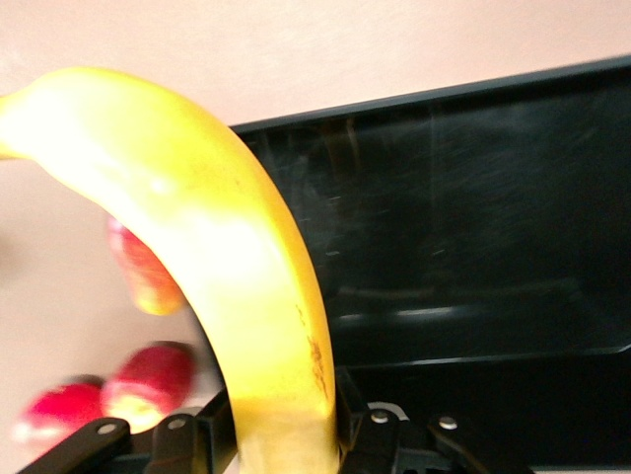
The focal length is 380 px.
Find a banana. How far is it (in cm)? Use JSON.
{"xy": [228, 276], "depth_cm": 9.4}
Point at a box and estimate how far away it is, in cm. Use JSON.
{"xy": [473, 228], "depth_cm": 28.7}
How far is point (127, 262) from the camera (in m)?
0.276
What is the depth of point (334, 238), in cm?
30.4
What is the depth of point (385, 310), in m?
0.323
